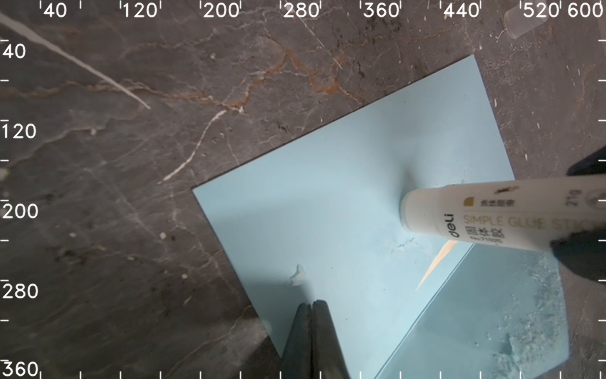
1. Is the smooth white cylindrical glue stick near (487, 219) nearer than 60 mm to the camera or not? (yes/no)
No.
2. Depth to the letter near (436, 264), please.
Around 136 mm.
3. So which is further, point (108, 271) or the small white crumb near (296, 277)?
The small white crumb near (296, 277).
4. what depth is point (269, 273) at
Around 94 mm.
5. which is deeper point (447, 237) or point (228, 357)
Point (447, 237).
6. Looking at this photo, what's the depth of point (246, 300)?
Around 90 mm.
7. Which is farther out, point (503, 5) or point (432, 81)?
Point (503, 5).
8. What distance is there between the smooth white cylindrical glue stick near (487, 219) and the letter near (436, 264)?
Around 56 mm.
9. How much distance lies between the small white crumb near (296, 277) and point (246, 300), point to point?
Around 21 mm.
